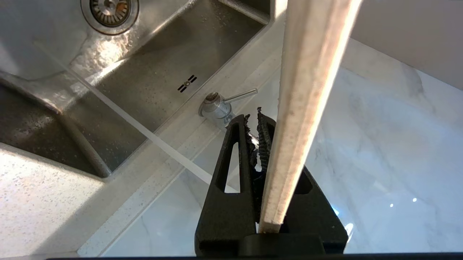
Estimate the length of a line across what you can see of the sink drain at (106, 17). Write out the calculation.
Actual size ≈ 10.2 cm
Edges: (84, 17), (136, 17)
Size in pixels = 136 − 84 = 52 px
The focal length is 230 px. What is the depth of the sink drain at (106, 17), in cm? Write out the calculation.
Distance from the camera = focal length × actual size ÷ size in pixels = 230 × 10.2 ÷ 52 = 45.1 cm
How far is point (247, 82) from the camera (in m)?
0.612
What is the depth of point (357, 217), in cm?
47.4
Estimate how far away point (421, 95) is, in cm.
55.8
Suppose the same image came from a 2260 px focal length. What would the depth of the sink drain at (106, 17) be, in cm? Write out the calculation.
Distance from the camera = focal length × actual size ÷ size in pixels = 2260 × 10.2 ÷ 52 = 443.3 cm
